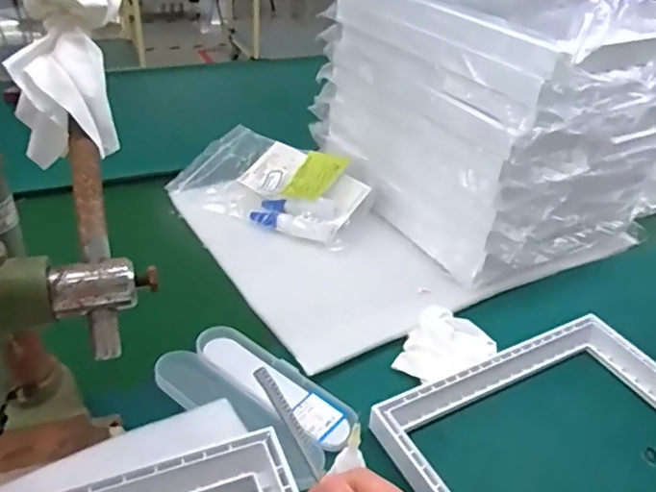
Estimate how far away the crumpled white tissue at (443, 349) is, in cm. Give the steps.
Edges: (420, 313), (495, 353)
True span ≈ 8.3 cm
Span in the image = √((495 − 420)² + (353 − 313)²) = 85 px
Focal length ≈ 580 px
Distance from the camera = focal length × true span ÷ span in the image = 580 × 8.3 ÷ 85 = 56.6 cm
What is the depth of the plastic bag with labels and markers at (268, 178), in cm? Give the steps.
Edges: (199, 155), (367, 211)
True span ≈ 24.2 cm
Span in the image = √((367 − 199)² + (211 − 155)²) = 177 px
Distance from the camera = focal length × true span ÷ span in the image = 580 × 24.2 ÷ 177 = 79.3 cm
